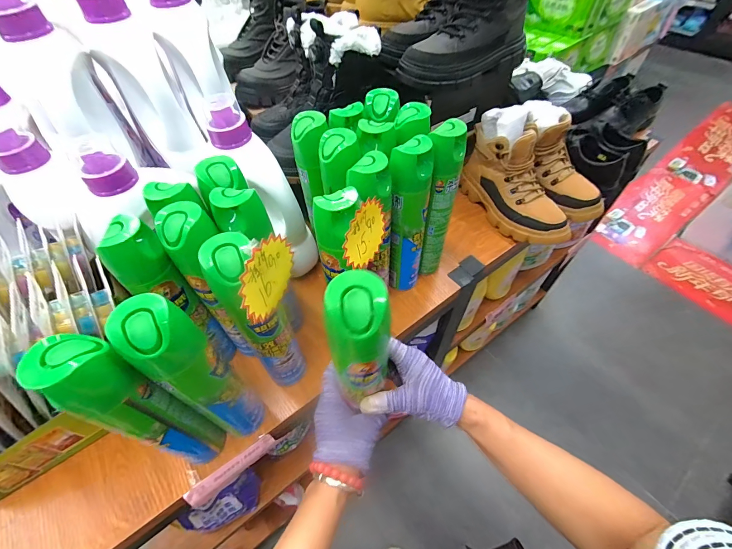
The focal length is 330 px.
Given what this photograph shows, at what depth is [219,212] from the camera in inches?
14.71

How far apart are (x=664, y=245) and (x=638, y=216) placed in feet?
0.749

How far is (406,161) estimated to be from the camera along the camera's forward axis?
16.65 inches

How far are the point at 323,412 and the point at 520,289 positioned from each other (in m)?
0.895

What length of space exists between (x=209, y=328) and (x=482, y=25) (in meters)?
0.671

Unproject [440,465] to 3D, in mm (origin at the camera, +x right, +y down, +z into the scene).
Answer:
(262, 676, 1182)

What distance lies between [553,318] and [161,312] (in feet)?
5.281

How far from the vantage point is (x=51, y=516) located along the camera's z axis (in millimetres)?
430

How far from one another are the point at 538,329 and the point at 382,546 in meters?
1.054

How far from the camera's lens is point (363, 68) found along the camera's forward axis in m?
0.660

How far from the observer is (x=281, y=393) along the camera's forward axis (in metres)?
0.523

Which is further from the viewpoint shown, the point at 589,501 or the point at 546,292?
the point at 546,292

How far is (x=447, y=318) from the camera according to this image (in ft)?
2.629

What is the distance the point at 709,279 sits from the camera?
5.562ft

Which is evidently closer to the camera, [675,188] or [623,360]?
[623,360]

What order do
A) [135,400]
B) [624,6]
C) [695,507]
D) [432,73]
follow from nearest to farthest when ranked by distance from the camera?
[135,400], [432,73], [695,507], [624,6]

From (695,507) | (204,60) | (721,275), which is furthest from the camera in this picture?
(721,275)

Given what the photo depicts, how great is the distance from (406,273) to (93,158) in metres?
0.474

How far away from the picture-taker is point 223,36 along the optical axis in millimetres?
973

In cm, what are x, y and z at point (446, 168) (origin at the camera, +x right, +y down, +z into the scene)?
(11.2, -14.7, 46.4)

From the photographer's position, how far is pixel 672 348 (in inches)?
57.03

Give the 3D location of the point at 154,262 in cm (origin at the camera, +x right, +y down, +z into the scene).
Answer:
(-23.3, -1.3, 36.8)
